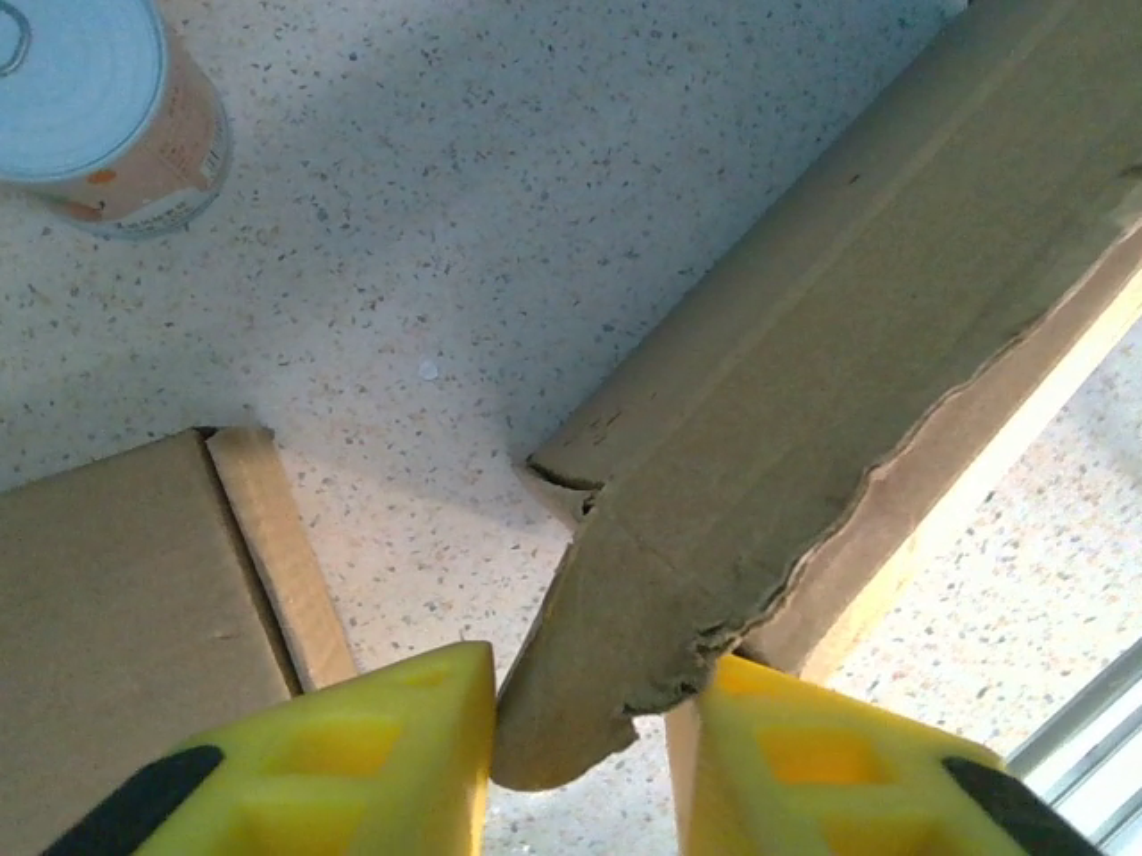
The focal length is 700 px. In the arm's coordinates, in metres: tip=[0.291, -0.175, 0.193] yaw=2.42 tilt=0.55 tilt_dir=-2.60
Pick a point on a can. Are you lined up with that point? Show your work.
Can: pixel (97, 107)
Spot straight below the gripper: (580, 682)
Error right in the picture ≈ -0.119 m
Error up in the picture ≈ 0.130 m
Picture right, in the arm's axes = (cos(yaw), sin(yaw)) = (cos(2.42), sin(2.42)) = (-0.751, 0.661)
Picture up, in the arm's axes = (-sin(yaw), cos(yaw)) = (-0.661, -0.751)
Move = error right * picture right + error up * picture up = -0.119 * (-0.751, 0.661) + 0.130 * (-0.661, -0.751) = (0.003, -0.176) m
New position = tip + move = (0.291, -0.175) + (0.003, -0.176) = (0.294, -0.351) m
Length of the move = sqrt(0.003^2 + (-0.176)^2) = 0.176 m
Lined up (within 0.02 m)? 0.176 >= 0.02, so no
